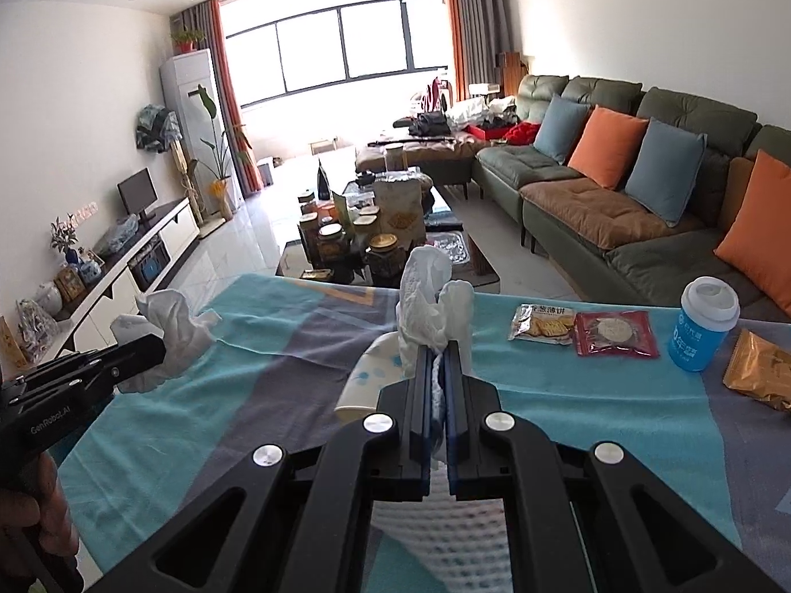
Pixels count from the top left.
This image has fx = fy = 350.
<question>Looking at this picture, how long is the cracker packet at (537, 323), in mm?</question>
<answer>The length of the cracker packet at (537, 323) is about 62 millimeters.</answer>
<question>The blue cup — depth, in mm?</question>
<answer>Looking through the camera, the blue cup is about 224 millimeters away.</answer>
